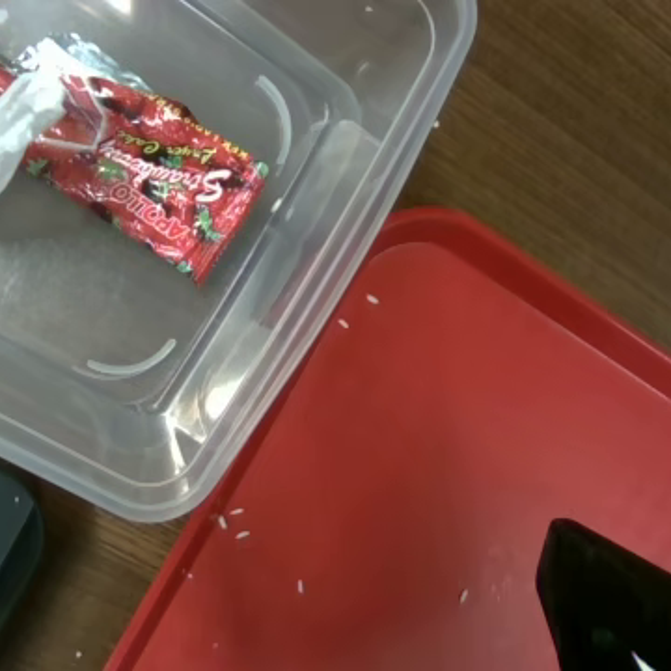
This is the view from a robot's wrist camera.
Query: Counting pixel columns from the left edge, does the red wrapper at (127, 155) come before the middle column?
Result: yes
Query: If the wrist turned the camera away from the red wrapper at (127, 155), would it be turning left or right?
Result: right
